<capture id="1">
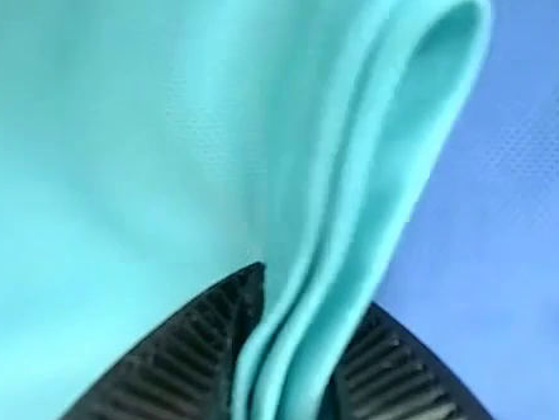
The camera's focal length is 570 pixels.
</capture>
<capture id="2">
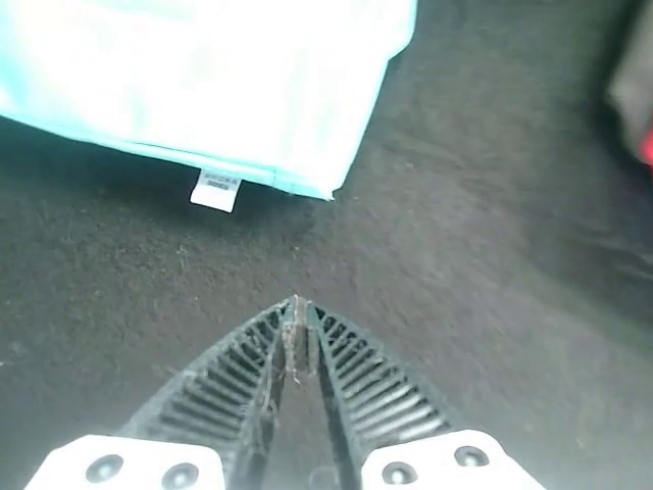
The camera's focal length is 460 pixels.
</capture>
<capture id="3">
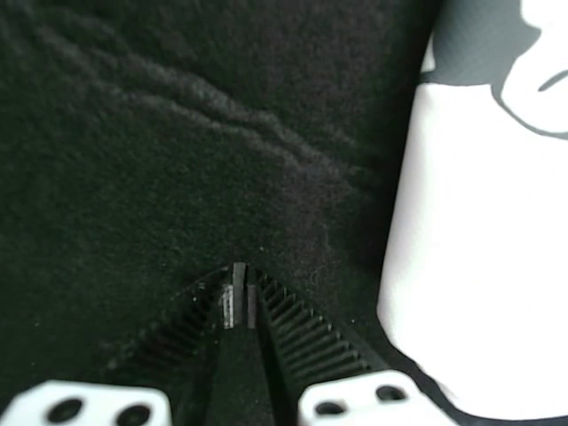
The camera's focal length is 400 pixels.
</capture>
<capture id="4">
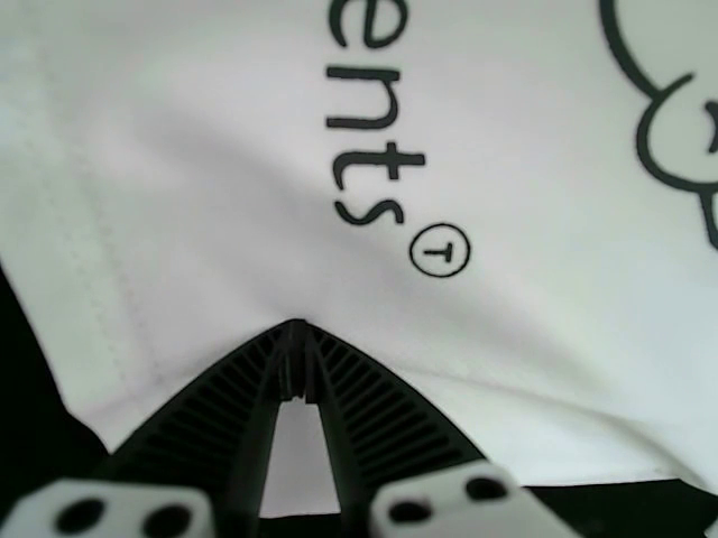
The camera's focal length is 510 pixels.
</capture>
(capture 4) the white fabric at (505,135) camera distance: 117 millimetres.
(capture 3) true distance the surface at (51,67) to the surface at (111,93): 18 millimetres.
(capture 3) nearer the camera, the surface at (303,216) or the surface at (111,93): The surface at (111,93).
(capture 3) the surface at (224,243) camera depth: 139 millimetres.
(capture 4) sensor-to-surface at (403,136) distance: 116 millimetres.
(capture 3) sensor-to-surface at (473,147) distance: 124 millimetres.
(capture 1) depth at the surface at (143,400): 93 millimetres.
